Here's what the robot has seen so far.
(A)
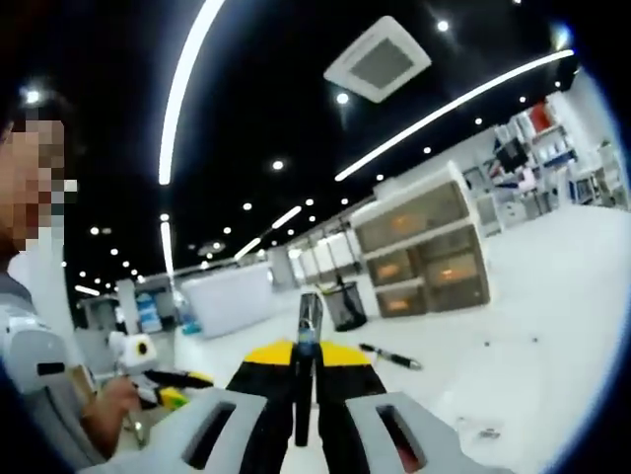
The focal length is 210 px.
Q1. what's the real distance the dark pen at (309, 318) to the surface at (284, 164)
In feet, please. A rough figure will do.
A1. 12 feet

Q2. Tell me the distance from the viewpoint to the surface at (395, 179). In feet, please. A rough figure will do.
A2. 17 feet

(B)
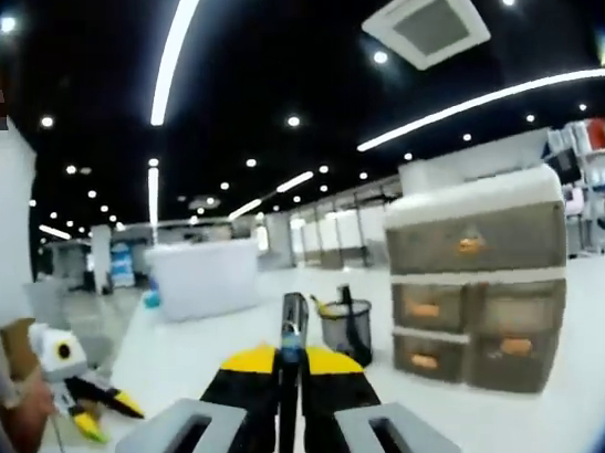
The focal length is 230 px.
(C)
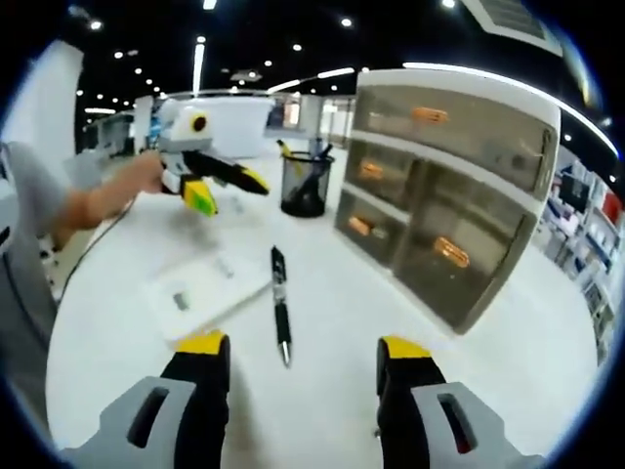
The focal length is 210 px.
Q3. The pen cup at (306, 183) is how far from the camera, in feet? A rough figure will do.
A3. 1 foot

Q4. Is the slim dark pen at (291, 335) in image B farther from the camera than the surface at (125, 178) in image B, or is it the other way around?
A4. the surface at (125, 178) in image B

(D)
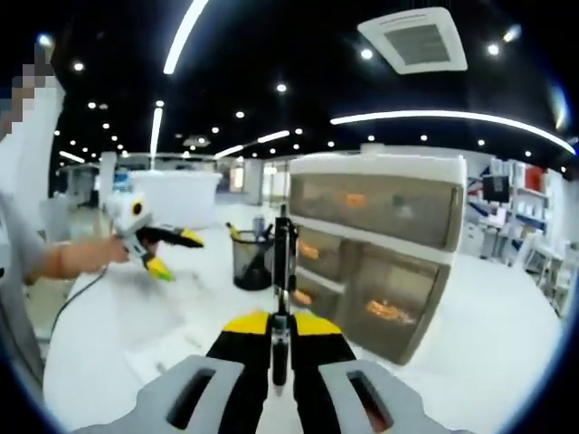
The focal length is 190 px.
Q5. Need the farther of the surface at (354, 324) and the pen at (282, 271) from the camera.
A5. the surface at (354, 324)

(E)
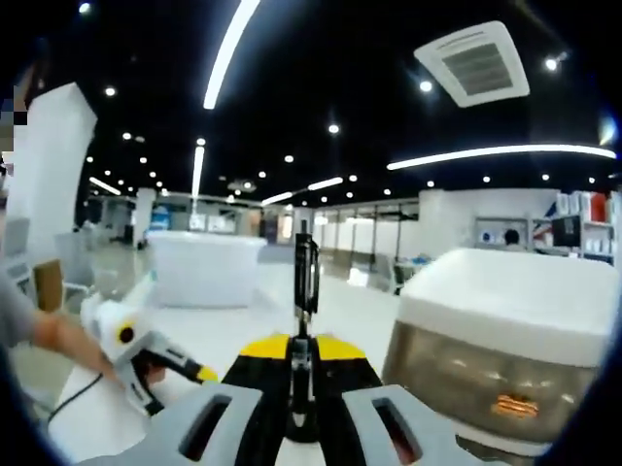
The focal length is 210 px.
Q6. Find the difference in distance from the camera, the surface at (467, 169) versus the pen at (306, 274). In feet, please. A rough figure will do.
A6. 10 feet

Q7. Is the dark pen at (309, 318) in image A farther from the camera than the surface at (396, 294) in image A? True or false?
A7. false

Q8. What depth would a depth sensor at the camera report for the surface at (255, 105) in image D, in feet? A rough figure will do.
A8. 11 feet

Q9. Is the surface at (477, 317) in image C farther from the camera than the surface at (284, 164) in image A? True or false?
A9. false

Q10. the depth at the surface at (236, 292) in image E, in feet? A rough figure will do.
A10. 2 feet

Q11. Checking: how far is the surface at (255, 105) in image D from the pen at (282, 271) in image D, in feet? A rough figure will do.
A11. 13 feet

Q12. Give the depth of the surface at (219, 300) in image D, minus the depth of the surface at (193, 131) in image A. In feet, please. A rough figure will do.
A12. -5 feet

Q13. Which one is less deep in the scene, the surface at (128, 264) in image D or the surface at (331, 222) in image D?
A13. the surface at (331, 222) in image D

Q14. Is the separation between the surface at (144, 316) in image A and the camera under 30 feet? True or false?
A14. true

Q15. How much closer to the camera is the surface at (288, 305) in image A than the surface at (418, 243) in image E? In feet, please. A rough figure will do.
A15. 12 feet

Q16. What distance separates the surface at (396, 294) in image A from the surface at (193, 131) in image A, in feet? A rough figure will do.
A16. 9 feet

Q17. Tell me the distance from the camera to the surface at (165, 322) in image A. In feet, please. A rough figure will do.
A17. 16 feet

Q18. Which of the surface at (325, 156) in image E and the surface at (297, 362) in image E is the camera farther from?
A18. the surface at (325, 156) in image E

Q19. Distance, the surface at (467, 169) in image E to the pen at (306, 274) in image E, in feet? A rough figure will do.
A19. 17 feet

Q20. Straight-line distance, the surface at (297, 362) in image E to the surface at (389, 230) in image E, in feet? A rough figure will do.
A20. 19 feet

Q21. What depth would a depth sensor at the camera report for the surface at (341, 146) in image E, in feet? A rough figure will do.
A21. 11 feet

